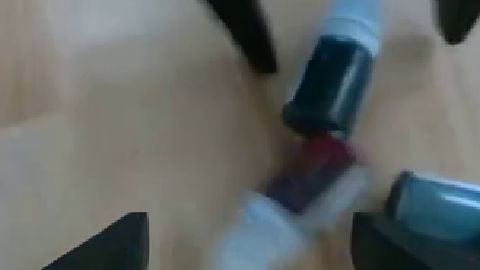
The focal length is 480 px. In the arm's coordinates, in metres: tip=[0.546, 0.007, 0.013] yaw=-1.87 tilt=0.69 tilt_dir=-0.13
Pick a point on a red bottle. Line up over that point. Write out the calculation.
Red bottle: pixel (299, 194)
Going straight down, the gripper lands at: (263, 240)
Error right in the image ≈ 0.008 m
Error up in the image ≈ 0.010 m
Image right, in the arm's axes = (cos(yaw), sin(yaw)) = (cos(-1.87), sin(-1.87)) = (-0.295, -0.956)
Image up, in the arm's axes = (-sin(yaw), cos(yaw)) = (0.956, -0.295)
Move = error right * image right + error up * image up = 0.008 * (-0.295, -0.956) + 0.010 * (0.956, -0.295) = (0.007, -0.011) m
Goal = tip + move = (0.546, 0.007) + (0.007, -0.011) = (0.553, -0.004) m
Distance to move = sqrt(0.007^2 + (-0.011)^2) = 0.013 m
Lined up before the move (within 0.02 m)? 0.013 < 0.02, so yes
